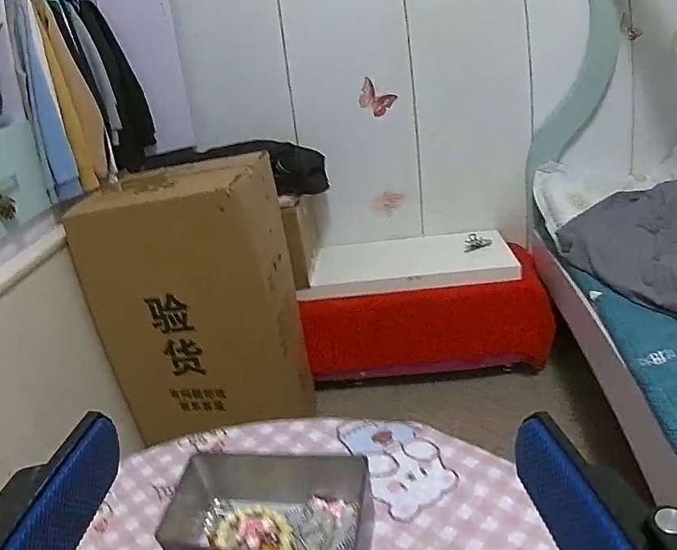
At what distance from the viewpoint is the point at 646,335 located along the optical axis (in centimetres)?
94.5

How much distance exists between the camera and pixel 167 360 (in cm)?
113.6

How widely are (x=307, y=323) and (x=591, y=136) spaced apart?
113.4 cm

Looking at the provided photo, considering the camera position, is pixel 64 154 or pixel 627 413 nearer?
pixel 627 413

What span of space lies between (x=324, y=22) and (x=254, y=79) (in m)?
0.290

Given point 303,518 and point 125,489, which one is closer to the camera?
point 303,518

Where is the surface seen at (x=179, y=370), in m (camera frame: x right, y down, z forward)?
(-0.384, 0.232, 1.147)

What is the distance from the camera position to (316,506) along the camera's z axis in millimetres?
377

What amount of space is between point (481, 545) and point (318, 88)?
144.7 cm

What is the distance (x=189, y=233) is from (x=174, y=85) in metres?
0.745

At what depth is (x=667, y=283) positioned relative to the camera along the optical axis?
994 mm

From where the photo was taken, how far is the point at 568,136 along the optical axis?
1488mm

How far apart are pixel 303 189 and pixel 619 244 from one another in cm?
91.1

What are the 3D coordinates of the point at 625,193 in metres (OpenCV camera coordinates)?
(0.910, -0.259, 1.372)

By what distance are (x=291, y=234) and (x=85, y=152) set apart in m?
0.613

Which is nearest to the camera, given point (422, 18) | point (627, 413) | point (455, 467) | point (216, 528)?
point (216, 528)

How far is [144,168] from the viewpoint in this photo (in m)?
1.482

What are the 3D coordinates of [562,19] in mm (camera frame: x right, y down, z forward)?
(735, -825, 1340)

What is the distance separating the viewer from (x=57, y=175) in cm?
107.8

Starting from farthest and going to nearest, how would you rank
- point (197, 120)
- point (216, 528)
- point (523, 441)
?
1. point (197, 120)
2. point (216, 528)
3. point (523, 441)

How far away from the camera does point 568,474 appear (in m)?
0.082

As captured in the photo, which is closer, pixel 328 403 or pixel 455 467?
pixel 455 467

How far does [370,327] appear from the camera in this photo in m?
1.461
